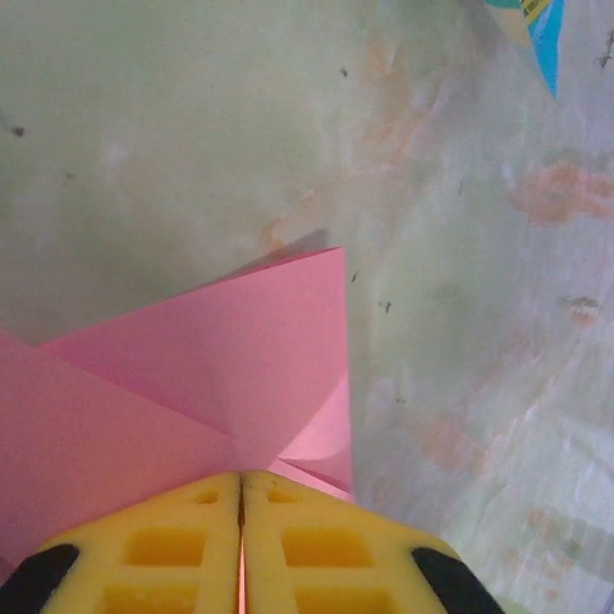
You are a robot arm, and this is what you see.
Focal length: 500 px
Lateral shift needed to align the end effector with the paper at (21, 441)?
left: 28 millimeters
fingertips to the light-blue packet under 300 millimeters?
yep
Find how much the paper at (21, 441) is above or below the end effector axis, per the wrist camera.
up: 25 millimeters
